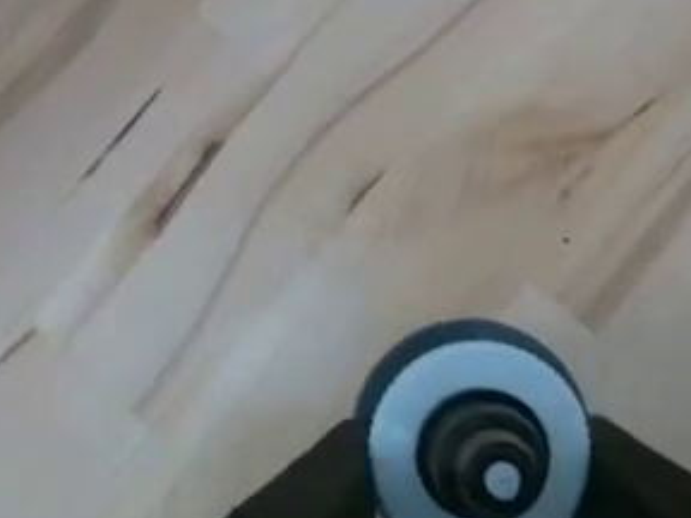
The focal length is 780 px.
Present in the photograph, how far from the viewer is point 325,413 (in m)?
0.187

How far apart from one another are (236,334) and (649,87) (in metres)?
0.118

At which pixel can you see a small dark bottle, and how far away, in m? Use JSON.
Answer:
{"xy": [473, 435], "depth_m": 0.090}

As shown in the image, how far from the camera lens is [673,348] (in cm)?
18.0

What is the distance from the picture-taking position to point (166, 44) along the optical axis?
0.204 meters

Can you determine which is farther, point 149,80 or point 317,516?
point 149,80

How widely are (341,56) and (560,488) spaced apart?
0.136 m

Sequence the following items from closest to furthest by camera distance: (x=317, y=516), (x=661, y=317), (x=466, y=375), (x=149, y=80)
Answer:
(x=317, y=516)
(x=466, y=375)
(x=661, y=317)
(x=149, y=80)

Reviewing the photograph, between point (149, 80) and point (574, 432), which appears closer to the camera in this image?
point (574, 432)

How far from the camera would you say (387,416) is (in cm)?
9.4

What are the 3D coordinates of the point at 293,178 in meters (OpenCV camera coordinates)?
(-0.012, -0.019, 0.196)

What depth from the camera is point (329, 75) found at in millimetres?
199

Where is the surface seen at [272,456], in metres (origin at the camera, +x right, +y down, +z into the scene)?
(-0.017, 0.048, 0.186)

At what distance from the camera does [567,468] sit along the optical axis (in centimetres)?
9.0

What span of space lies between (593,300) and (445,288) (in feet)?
0.118

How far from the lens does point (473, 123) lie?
193 mm

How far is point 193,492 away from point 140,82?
0.337 ft

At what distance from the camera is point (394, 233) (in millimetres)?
191
